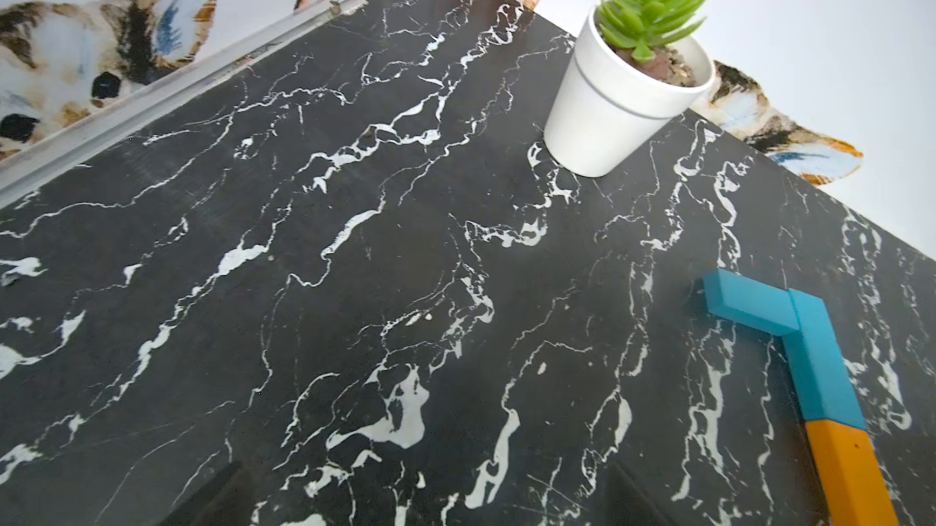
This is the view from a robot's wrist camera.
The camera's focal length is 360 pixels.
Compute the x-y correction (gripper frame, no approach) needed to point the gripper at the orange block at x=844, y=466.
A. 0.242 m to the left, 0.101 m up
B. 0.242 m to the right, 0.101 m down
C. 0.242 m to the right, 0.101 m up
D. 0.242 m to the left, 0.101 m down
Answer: B
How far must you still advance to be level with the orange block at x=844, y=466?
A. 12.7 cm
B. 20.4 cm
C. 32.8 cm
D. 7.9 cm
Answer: D
